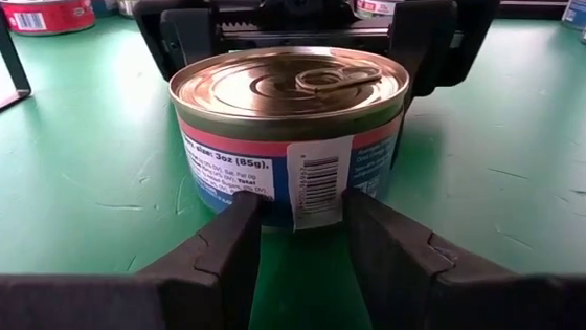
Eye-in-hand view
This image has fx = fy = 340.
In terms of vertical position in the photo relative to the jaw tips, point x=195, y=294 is further down.
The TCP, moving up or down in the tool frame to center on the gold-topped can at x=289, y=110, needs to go 3 cm up.
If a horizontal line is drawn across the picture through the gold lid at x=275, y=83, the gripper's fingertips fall below it.
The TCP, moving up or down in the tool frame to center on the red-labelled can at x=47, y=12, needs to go 7 cm up.
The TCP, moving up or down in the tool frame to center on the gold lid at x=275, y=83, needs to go 3 cm up.
